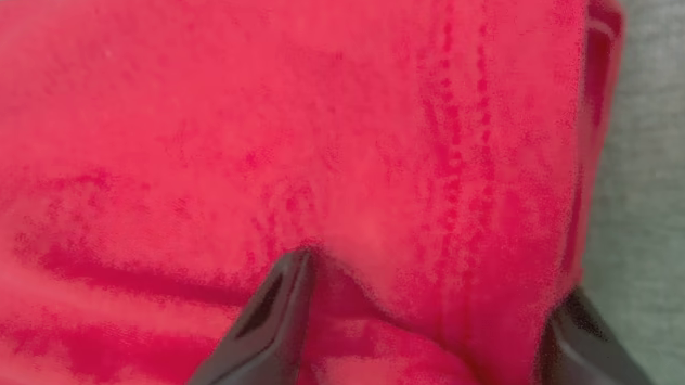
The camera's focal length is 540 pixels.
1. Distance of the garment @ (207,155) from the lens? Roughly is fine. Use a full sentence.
From the look of it, the garment @ (207,155) is 12 centimetres from the camera.
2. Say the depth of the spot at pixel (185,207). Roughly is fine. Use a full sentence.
The distance from the camera to the spot at pixel (185,207) is 13 centimetres.
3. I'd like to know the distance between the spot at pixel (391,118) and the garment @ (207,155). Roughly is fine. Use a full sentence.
A straight line from the spot at pixel (391,118) to the garment @ (207,155) would be 5 centimetres long.
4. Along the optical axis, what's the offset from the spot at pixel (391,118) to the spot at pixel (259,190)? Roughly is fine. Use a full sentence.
From the camera, the spot at pixel (259,190) is more distant than the spot at pixel (391,118) by 2 centimetres.
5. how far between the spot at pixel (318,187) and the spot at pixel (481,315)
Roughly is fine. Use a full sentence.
The estimated distance from the spot at pixel (481,315) to the spot at pixel (318,187) is 4 centimetres.
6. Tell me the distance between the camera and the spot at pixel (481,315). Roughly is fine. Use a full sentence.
The spot at pixel (481,315) appears at a camera distance of 9 centimetres.
